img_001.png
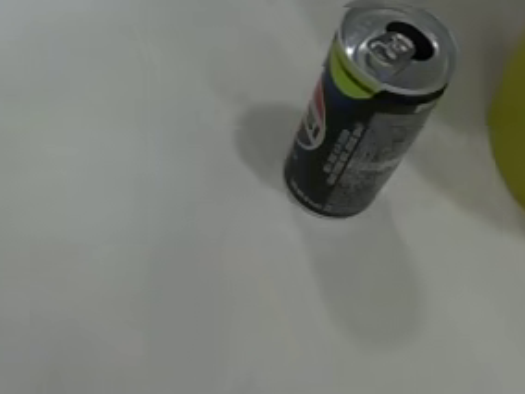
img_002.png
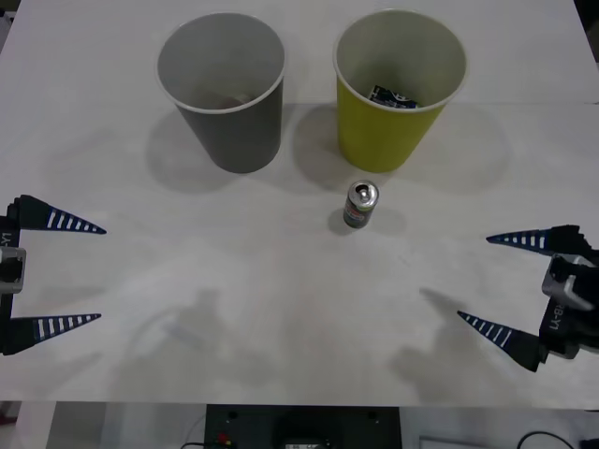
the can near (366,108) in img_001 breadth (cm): 5.0
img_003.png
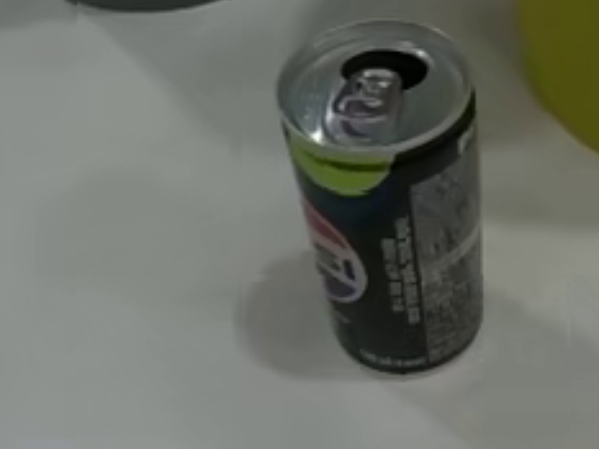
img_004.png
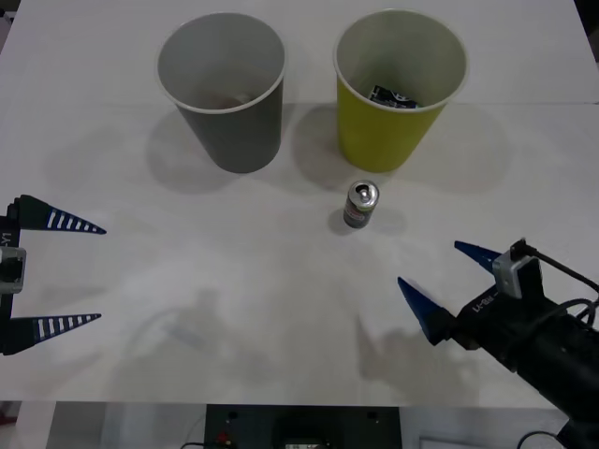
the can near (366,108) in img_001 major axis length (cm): 10.9
